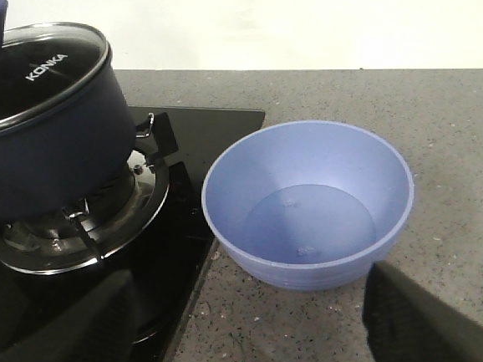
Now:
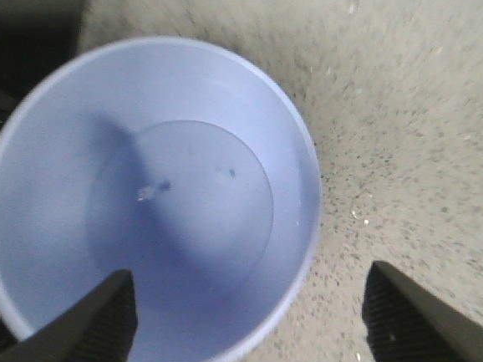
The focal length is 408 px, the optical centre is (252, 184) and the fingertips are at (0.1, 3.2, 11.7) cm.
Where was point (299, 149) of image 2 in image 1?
[400, 184]
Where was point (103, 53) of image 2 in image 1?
[275, 127]
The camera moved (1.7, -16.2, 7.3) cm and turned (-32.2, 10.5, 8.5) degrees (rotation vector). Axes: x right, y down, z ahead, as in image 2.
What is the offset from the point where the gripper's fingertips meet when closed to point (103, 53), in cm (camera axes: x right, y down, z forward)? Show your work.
Same point in image 1: (275, 127)
Lens distortion: small
Corrected for the turn = (275, 127) rotated by (32.2, -10.5, -8.5) degrees = (161, -160)
Parallax in y = -160 - 53 = -213 px
Pixels from centre = -160 - 184 = -344 px
Depth = (focal length · move down - pixels from centre · move ahead) / parallax = (408 · (-16.2) - (-344) · 7.3) / (-213) = (-6609.6 - (-2511.2)) / (-213) = -4098.4 / (-213) = 19.2 cm
Right of the camera = (x - centre x) · depth / focal length = (103 - 252) · 19.2 / 408 = -7.0 cm
Down from the camera = (y - centre y) · depth / focal length = (53 - 184) · 19.2 / 408 = -6.2 cm
Offset = (right, down, depth) - fingertips = (-7.0, -6.2, 19.2) - (0.1, 3.2, 11.7) = (-7.1, -9.4, 7.5) cm
Is that point where the fingertips would close? no
